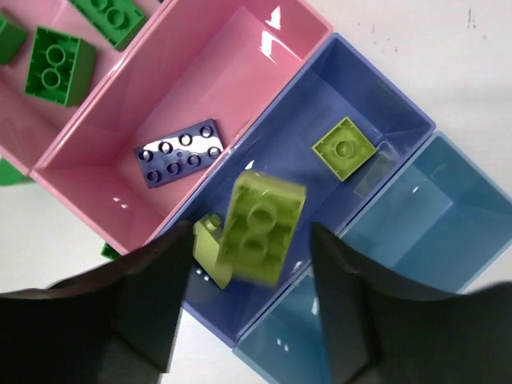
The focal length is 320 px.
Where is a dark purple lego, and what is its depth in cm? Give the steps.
Position in the image: (190, 150)
Edge pixels: (140, 169), (219, 138)
Apparent size = sqrt((219 - 140)**2 + (169 - 138)**2) = 85 px
Real size ~ 6.3 cm
Distance = focal length * real size / apparent size = 320 * 6.3 / 85 = 23.7 cm
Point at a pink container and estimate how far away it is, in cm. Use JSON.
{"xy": [216, 60], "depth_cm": 22.8}
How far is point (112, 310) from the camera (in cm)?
7.0
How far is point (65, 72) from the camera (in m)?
0.217
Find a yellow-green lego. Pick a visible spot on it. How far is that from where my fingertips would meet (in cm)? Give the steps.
Where the fingertips would meet: at (250, 230), depth ~ 14.9 cm
Yellow-green lego: at (344, 148), depth ~ 21.5 cm
Forward = object depth - fingertip depth = 21.5 - 14.9 = 6.6 cm
Right of the fingertips ~ 6.1 cm
Down from the fingertips ~ -4.7 cm
Straight-line distance = sqrt(forward**2 + right**2 + down**2) = sqrt(6.6**2 + 6.1**2 + (-4.7)**2) = 10.1 cm
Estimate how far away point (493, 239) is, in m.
0.177
